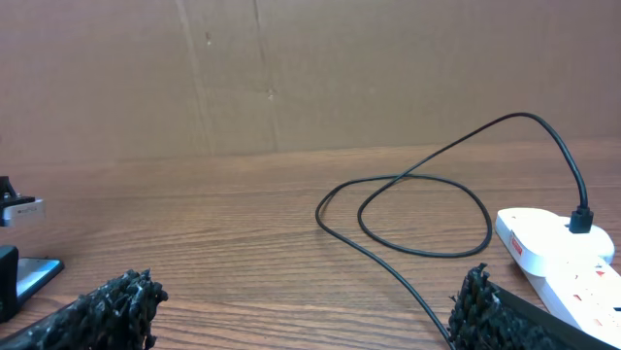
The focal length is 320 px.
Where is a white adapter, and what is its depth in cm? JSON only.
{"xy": [564, 259], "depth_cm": 26.4}
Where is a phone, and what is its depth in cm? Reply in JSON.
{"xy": [37, 270], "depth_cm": 38.1}
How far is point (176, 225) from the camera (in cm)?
45.3
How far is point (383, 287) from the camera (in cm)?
31.3
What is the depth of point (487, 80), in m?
0.54
